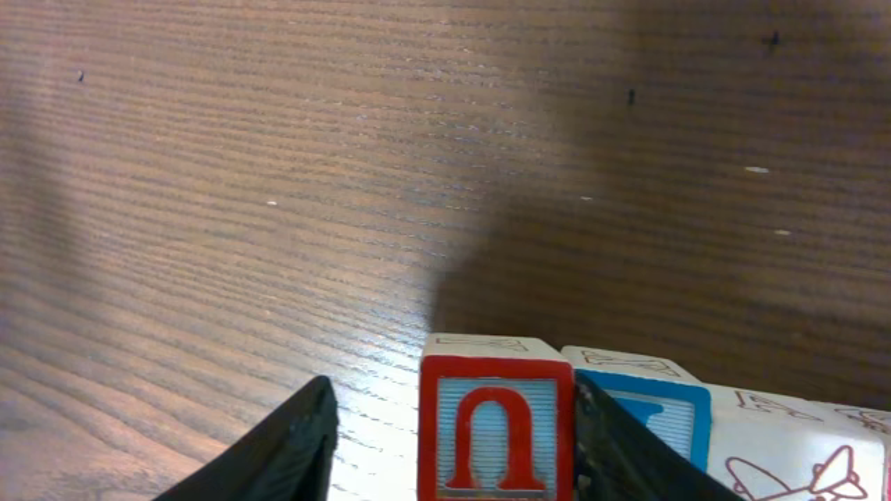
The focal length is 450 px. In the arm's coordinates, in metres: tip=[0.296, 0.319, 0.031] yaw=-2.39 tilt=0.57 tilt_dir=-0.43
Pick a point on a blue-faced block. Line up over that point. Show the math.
Blue-faced block: pixel (655, 404)
Where the gripper would land: (440, 414)
Gap right in the picture ~ 0.044 m
Gap up in the picture ~ 0.002 m
Picture right, in the arm's axes = (cos(yaw), sin(yaw)) = (cos(-2.39), sin(-2.39)) = (-0.731, -0.683)
Picture up, in the arm's axes = (-sin(yaw), cos(yaw)) = (0.683, -0.731)
Move = gap right * picture right + gap up * picture up = 0.044 * (-0.731, -0.683) + 0.002 * (0.683, -0.731) = (-0.031, -0.032) m
Goal = tip + move = (0.296, 0.319) + (-0.031, -0.032) = (0.265, 0.287) m
Length of the move = sqrt((-0.031)**2 + (-0.032)**2) = 0.045 m
Lined up already (within 0.02 m)? 0.045 >= 0.02, so no
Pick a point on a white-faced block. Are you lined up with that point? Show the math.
White-faced block: pixel (794, 452)
Where the gripper would land: (440, 414)
Gap right in the picture ~ 0.069 m
Gap up in the picture ~ -0.005 m
Picture right, in the arm's axes = (cos(yaw), sin(yaw)) = (cos(-2.39), sin(-2.39)) = (-0.731, -0.683)
Picture up, in the arm's axes = (-sin(yaw), cos(yaw)) = (0.683, -0.731)
Move = gap right * picture right + gap up * picture up = 0.069 * (-0.731, -0.683) + (-0.005) * (0.683, -0.731) = (-0.054, -0.043) m
Goal = tip + move = (0.296, 0.319) + (-0.054, -0.043) = (0.242, 0.276) m
Length of the move = sqrt((-0.054)**2 + (-0.043)**2) = 0.069 m
Lined up (within 0.02 m)? 0.069 >= 0.02, so no
